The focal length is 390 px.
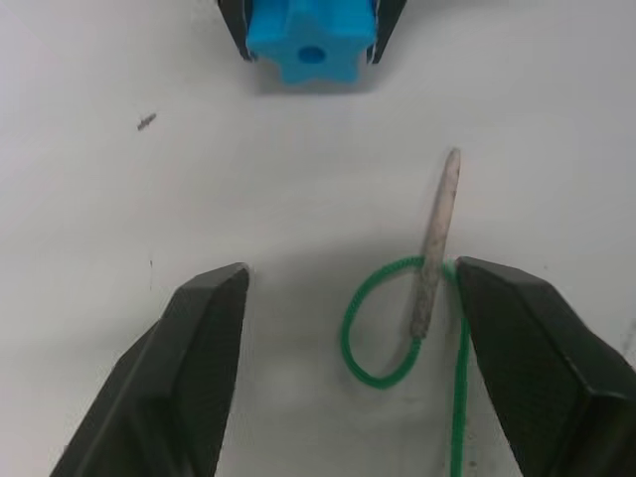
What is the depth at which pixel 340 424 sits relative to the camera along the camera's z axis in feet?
0.33

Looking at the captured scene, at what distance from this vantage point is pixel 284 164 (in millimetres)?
118

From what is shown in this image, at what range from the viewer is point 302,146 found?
119 millimetres

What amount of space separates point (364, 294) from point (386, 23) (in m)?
0.07

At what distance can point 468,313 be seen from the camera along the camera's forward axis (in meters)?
0.09

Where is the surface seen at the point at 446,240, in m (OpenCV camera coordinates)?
(0.035, 0.001, 0.107)

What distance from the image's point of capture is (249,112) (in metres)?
0.12

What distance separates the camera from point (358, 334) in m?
0.10

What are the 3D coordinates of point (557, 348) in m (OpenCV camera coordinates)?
(0.038, 0.018, 0.061)

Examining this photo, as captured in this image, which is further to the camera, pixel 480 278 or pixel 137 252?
pixel 137 252

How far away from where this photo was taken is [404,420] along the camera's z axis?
0.10m

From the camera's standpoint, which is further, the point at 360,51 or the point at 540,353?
the point at 360,51

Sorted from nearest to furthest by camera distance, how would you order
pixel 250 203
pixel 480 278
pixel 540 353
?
pixel 540 353 < pixel 480 278 < pixel 250 203

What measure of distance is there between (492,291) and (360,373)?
0.135 ft

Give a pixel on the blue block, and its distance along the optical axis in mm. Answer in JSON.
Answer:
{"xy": [310, 45], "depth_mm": 99}

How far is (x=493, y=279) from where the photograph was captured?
0.08 metres

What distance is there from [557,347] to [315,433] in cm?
6.4

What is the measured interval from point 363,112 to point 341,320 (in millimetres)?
62

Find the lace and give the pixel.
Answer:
(347, 326)
